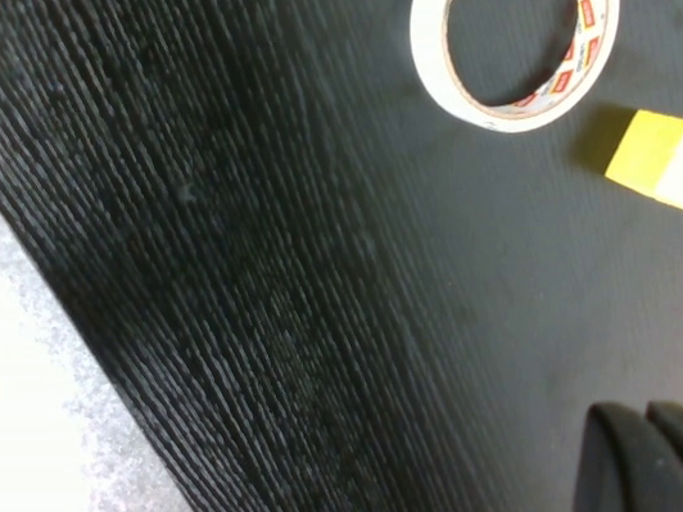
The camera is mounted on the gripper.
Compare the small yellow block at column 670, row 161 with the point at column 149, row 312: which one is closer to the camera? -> the point at column 149, row 312
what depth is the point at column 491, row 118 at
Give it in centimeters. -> 36.4cm
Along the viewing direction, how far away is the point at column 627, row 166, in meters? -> 0.414m
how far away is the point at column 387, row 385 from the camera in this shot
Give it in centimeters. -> 40.9cm
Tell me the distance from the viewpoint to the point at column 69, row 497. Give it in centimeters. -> 110.3cm
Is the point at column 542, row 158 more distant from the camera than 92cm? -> no
